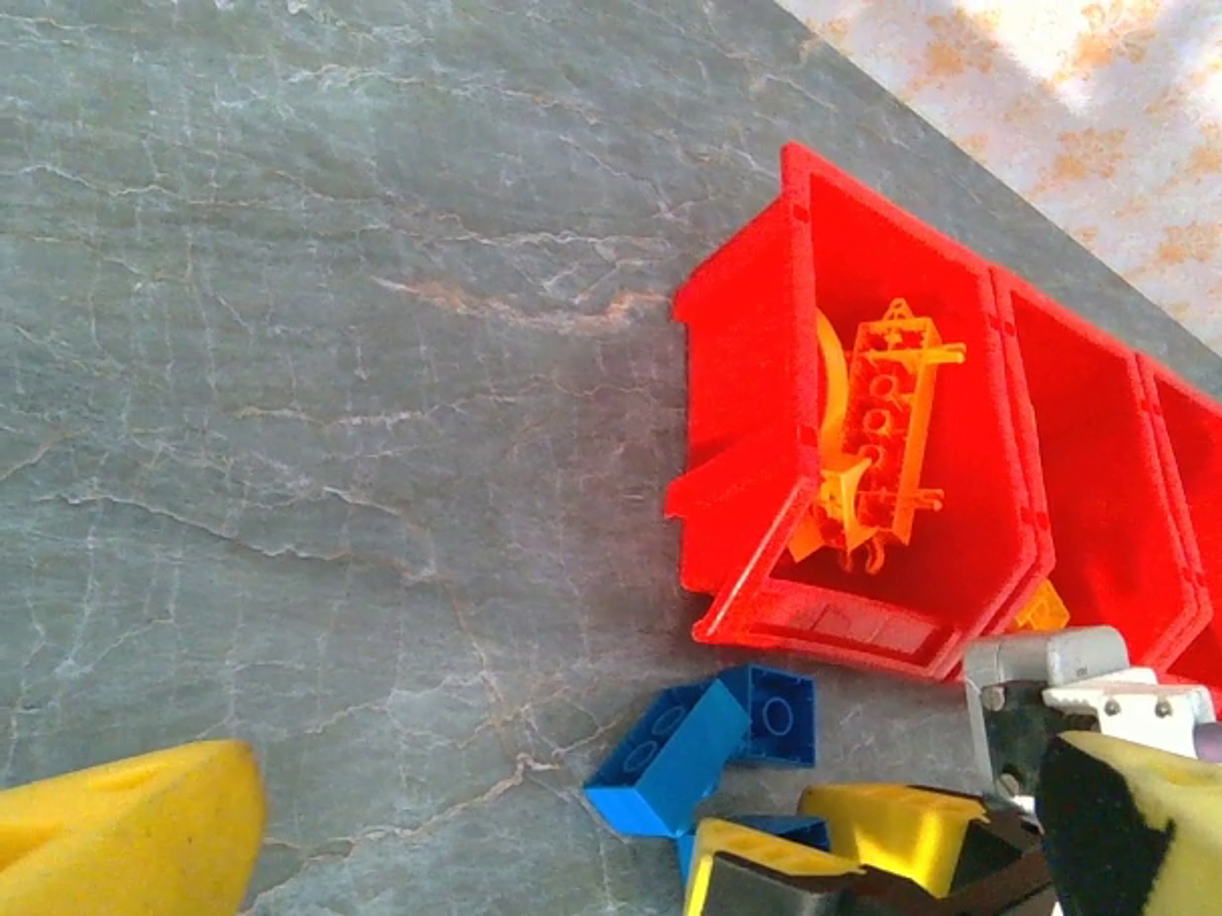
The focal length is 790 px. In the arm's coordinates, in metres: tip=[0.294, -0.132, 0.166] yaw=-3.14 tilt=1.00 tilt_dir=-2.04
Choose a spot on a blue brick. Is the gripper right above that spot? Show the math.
Blue brick: at (647, 790)
Going straight down, the gripper lands at: (318, 802)
Gap right in the picture: about 0.084 m
Gap up in the picture: about 0.004 m
Picture right, in the arm's axes = (cos(yaw), sin(yaw)) = (cos(-3.14), sin(-3.14)) = (-1.000, -0.002)
Picture up, in the arm's axes = (-sin(yaw), cos(yaw)) = (0.002, -1.000)
Move = gap right * picture right + gap up * picture up = 0.084 * (-1.000, -0.002) + 0.004 * (0.002, -1.000) = (-0.084, -0.004) m
Target = tip + move = (0.294, -0.132) + (-0.084, -0.004) = (0.210, -0.136) m
Length of the move = sqrt((-0.084)^2 + (-0.004)^2) = 0.084 m
Lined up (within 0.02 m)? 0.084 >= 0.02, so no
